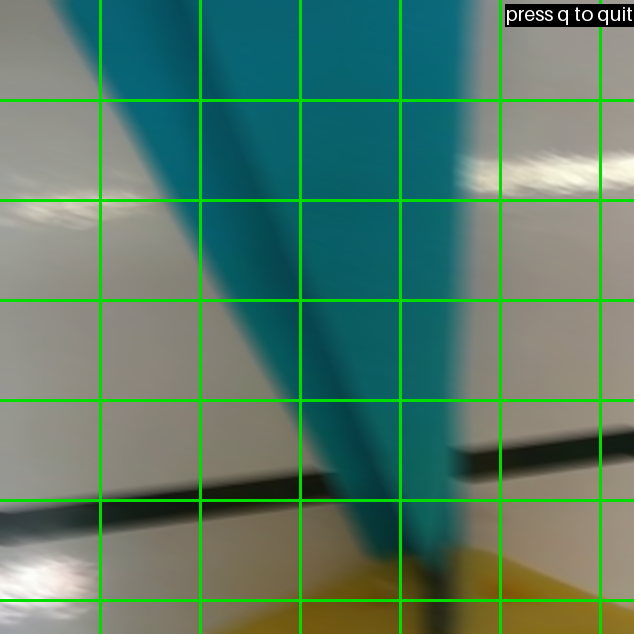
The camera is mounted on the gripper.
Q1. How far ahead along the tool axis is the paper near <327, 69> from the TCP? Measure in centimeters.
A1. About 1.3 centimeters.

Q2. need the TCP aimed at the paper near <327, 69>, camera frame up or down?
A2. Up.

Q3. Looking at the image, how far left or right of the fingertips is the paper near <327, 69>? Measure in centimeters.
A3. 1.2 centimeters to the left.

